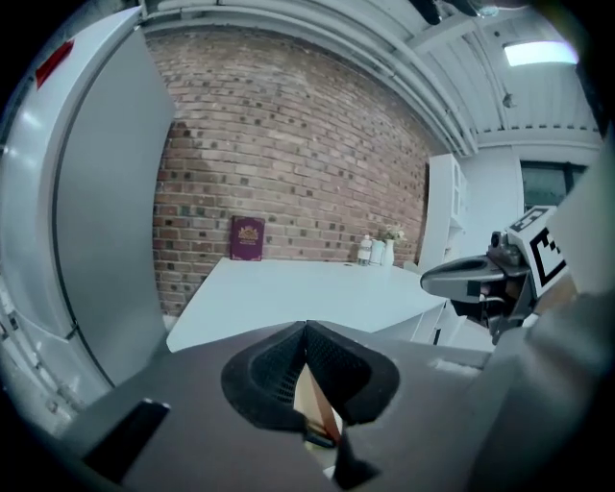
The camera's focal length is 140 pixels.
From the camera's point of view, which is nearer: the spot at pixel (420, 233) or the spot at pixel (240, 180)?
the spot at pixel (240, 180)
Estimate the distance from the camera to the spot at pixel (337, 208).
89.9 cm
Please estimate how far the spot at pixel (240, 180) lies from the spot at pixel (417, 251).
175.1 cm
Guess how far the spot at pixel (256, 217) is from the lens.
73.1 cm
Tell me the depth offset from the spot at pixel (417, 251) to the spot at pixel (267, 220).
-61.3 cm
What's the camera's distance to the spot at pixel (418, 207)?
124.5 cm
